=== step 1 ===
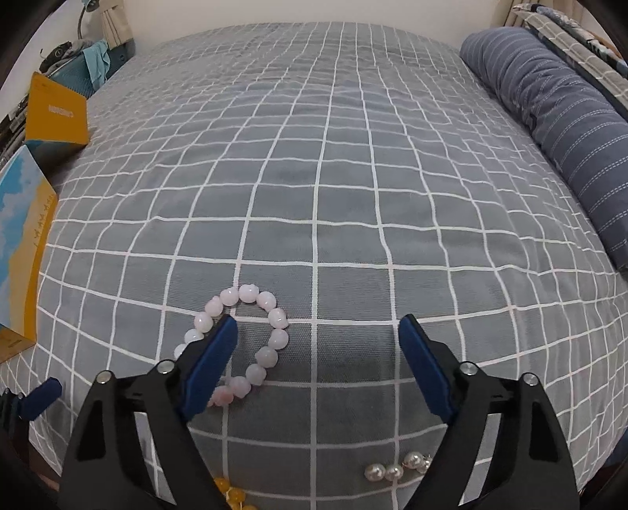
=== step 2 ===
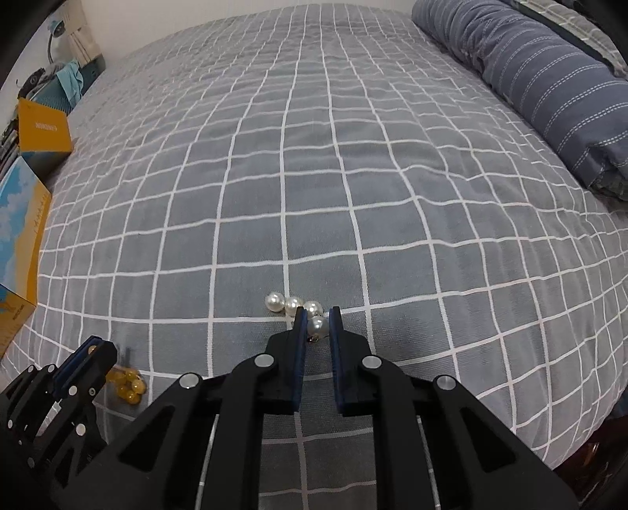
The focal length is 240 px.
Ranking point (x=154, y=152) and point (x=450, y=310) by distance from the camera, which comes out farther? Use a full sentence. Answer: Ranking point (x=154, y=152) and point (x=450, y=310) by depth, the farther comes out as point (x=154, y=152).
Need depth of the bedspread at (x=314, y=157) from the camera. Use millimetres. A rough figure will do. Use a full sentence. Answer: Seen from the camera, the bedspread at (x=314, y=157) lies at a depth of 196mm.
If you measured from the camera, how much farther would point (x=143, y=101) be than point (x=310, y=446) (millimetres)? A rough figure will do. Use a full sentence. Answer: With point (x=310, y=446) set to zero depth, point (x=143, y=101) sits at 224mm.
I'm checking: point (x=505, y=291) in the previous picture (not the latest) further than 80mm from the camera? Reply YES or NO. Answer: YES.
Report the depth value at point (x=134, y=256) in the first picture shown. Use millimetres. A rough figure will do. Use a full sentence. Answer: The depth of point (x=134, y=256) in the first picture shown is 149mm.
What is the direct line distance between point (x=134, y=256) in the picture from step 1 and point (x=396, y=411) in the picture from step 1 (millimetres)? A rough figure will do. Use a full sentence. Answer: A straight line from point (x=134, y=256) in the picture from step 1 to point (x=396, y=411) in the picture from step 1 would be 212mm long.
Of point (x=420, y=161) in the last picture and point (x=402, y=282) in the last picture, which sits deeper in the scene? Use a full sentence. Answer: Depth comparison of point (x=420, y=161) in the last picture and point (x=402, y=282) in the last picture: the farther is point (x=420, y=161) in the last picture.
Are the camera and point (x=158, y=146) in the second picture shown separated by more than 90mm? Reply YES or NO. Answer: YES.
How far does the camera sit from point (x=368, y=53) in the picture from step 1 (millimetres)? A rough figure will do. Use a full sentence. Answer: The picture puts point (x=368, y=53) in the picture from step 1 at a depth of 496mm.
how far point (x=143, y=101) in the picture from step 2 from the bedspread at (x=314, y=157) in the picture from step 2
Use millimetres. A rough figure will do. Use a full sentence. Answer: The estimated distance from the bedspread at (x=314, y=157) in the picture from step 2 to point (x=143, y=101) in the picture from step 2 is 460mm.
